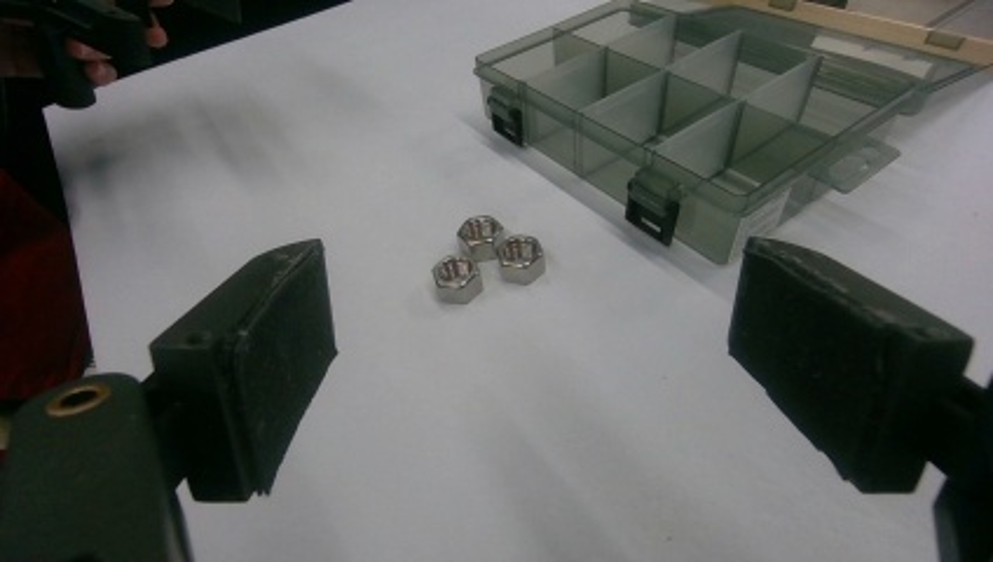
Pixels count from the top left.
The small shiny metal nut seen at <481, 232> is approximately 0.8 inches in width.
